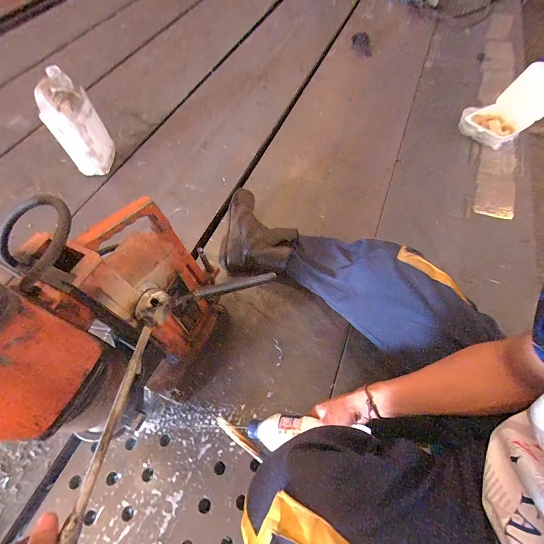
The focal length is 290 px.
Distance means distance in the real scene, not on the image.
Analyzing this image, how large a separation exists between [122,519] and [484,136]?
1.556m

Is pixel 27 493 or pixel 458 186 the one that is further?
pixel 458 186

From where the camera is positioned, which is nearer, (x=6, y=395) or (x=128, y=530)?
(x=6, y=395)

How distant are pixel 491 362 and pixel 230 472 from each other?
0.535 m

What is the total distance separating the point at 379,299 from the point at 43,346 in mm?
548

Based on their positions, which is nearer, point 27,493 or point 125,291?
point 125,291

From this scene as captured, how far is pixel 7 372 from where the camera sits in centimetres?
27.5

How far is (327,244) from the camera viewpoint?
69.2 cm

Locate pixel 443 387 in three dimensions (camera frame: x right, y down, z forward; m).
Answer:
(0.261, 0.175, 0.441)

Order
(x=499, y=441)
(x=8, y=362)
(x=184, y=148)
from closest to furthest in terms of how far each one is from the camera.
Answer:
(x=8, y=362) < (x=499, y=441) < (x=184, y=148)

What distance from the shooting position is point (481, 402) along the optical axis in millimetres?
412

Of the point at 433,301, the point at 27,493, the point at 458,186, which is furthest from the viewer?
the point at 458,186

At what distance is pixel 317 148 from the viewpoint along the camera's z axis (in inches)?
43.73

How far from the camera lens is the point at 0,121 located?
127.2 centimetres

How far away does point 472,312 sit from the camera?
19.97 inches

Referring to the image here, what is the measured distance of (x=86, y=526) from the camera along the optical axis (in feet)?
1.888

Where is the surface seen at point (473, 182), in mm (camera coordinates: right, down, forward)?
(706, -312, 1014)

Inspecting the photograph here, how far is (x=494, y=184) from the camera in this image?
3.358 ft

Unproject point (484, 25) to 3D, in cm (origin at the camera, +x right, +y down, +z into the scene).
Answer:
(114.1, -132.6, 155.4)

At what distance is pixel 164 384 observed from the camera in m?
0.620

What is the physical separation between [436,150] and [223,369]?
1.015 meters

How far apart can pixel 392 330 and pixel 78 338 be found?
52.7cm

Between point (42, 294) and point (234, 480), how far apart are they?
0.521 metres
